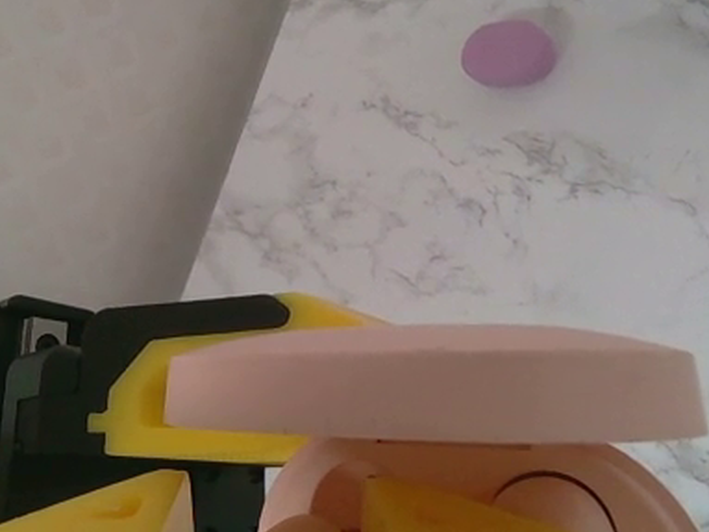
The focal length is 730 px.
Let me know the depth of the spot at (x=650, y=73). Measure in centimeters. Relative to the camera, the spot at (x=650, y=73) sits at a depth of 44.4 cm.
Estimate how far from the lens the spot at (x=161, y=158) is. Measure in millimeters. Along the camera's viewing axis, the spot at (x=161, y=158) is 712 mm out.
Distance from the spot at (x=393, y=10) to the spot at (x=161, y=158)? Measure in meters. Taking depth into account, the spot at (x=161, y=158) and the spot at (x=393, y=10) are 0.274 m apart.
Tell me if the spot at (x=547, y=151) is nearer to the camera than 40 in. Yep
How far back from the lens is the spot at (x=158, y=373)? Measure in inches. The estimated depth of the spot at (x=158, y=373) from the camera is 4.8 in.
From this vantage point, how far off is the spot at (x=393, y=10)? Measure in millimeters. The spot at (x=393, y=10) sits 593 mm from the camera.
